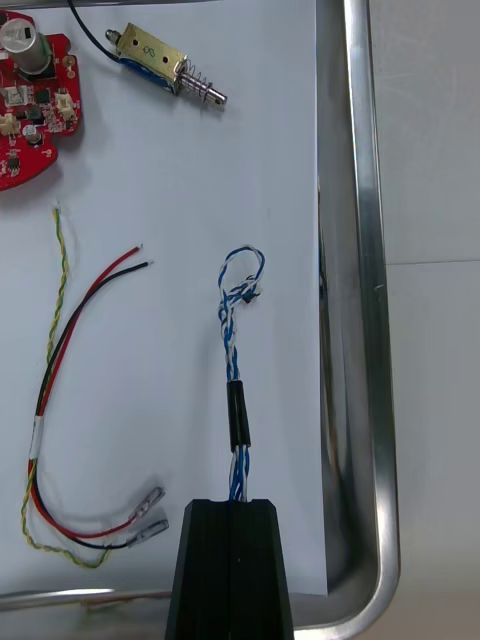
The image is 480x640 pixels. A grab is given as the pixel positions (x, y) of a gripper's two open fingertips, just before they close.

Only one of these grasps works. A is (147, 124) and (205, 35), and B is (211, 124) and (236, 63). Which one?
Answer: A

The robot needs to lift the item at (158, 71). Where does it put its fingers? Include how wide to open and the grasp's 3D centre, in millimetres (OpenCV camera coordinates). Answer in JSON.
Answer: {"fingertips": [[151, 107], [182, 36]], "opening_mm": 36, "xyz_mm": [-31, -118, 187]}

